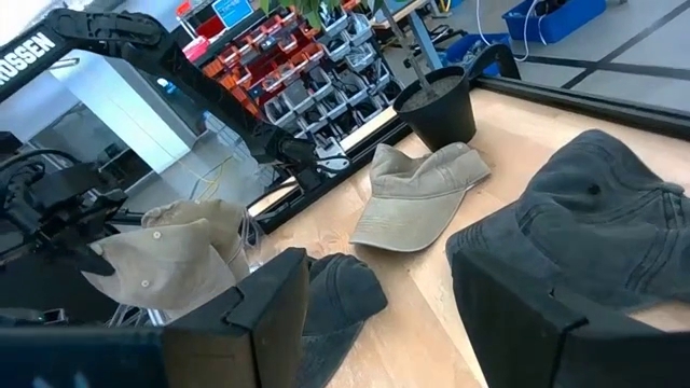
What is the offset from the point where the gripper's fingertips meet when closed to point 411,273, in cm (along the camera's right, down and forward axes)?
(6.7, 7.4, 30.7)

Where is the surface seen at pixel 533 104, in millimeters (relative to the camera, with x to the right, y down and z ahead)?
(284, -139, 527)

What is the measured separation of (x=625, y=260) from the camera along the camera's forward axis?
251 mm

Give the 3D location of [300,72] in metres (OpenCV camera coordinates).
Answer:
(-0.293, -0.780, 2.210)

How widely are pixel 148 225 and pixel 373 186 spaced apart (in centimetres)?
31.9

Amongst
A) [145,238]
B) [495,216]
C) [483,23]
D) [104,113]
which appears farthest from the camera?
[104,113]

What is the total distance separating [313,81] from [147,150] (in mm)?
3507

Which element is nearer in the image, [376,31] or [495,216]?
[495,216]

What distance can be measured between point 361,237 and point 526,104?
0.336 m

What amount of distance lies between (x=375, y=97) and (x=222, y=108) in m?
1.846

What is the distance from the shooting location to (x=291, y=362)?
84 millimetres

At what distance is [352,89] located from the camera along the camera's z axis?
229.4 cm

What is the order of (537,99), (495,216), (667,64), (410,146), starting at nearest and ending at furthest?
1. (495,216)
2. (537,99)
3. (410,146)
4. (667,64)

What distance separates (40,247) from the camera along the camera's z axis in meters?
0.395

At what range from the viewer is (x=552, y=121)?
47.2 centimetres

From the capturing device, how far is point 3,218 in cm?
37.2

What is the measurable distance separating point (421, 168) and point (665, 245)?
268mm

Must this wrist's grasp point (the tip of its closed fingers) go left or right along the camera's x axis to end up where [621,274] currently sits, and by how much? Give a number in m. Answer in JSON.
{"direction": "right", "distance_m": 0.193}

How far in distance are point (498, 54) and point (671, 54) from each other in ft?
5.448

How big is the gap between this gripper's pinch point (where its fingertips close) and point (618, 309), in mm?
260

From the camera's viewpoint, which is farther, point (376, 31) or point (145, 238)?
point (376, 31)

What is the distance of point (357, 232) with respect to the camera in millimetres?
468

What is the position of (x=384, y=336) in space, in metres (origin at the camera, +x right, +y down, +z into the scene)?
(0.040, 0.151, 0.371)

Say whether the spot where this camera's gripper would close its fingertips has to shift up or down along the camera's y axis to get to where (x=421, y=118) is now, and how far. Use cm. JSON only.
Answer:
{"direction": "up", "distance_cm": 13.3}

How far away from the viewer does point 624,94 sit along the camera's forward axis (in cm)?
162.5

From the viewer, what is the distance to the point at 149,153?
473.8 cm

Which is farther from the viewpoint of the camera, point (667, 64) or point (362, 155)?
point (667, 64)
